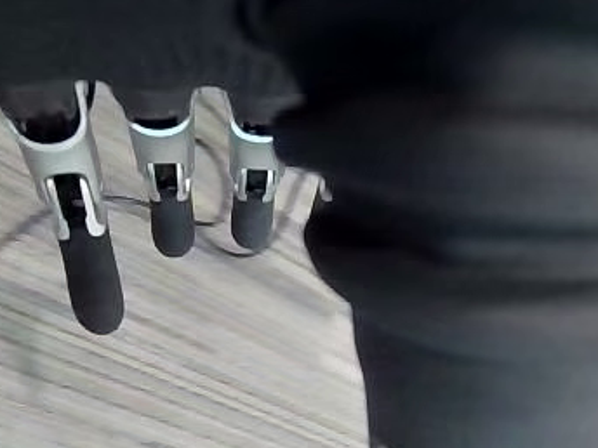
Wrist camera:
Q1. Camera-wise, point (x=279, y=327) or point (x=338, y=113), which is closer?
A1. Point (x=338, y=113) is nearer the lens.

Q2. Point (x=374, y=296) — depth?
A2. The camera is 73 mm from point (x=374, y=296).

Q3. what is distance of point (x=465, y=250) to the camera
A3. 66 mm or so.

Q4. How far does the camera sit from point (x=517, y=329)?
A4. 65 mm from the camera.

